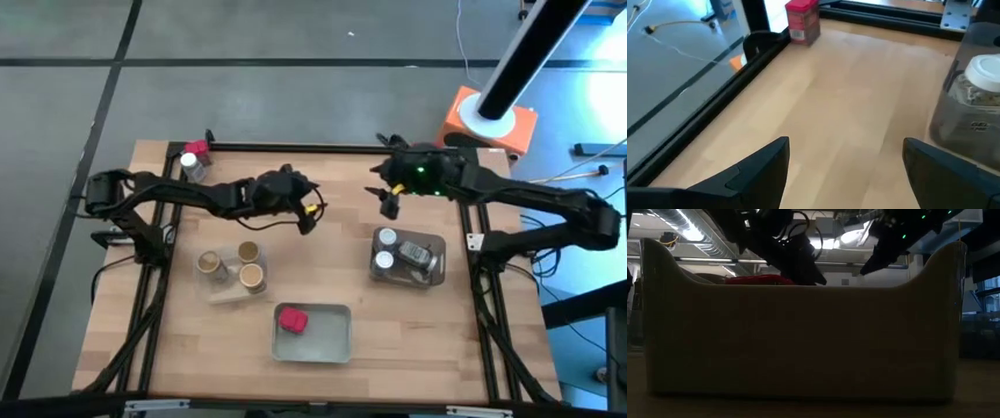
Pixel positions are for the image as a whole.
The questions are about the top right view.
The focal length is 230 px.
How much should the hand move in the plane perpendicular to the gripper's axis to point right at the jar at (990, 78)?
151 mm right and 10 mm up

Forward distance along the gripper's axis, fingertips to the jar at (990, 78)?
~112 mm

